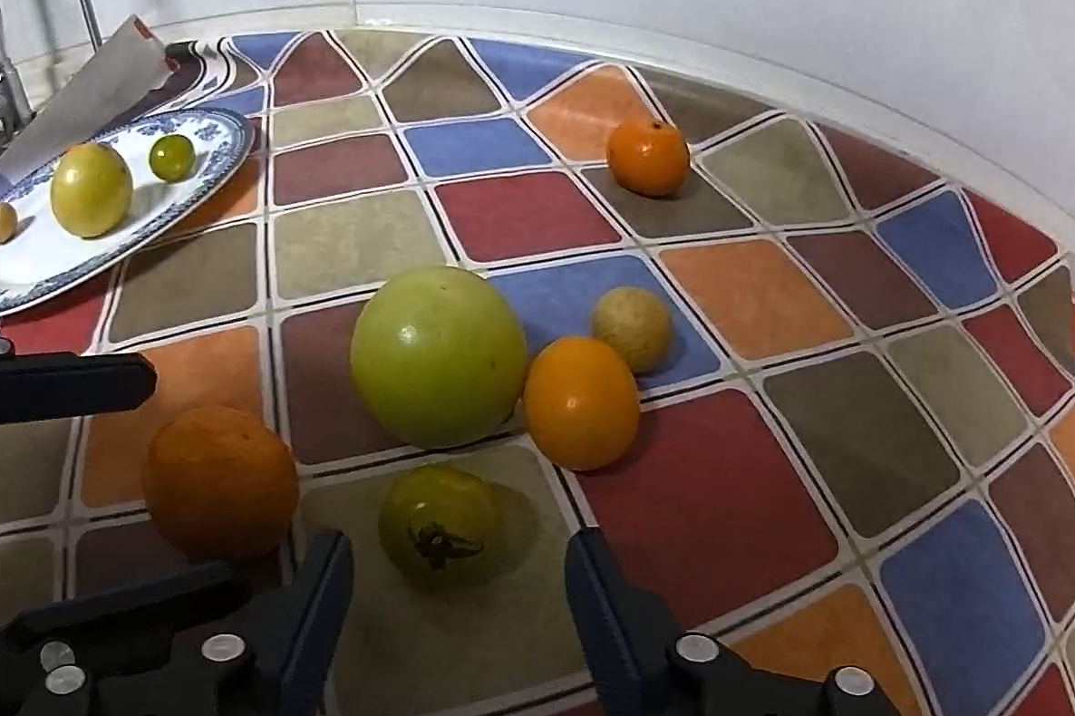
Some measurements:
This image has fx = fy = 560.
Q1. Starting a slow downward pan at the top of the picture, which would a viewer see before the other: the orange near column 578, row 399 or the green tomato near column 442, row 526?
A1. The orange.

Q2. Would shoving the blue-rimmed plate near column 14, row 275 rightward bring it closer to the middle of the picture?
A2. Yes.

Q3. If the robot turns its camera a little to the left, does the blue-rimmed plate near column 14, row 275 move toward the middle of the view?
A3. Yes.

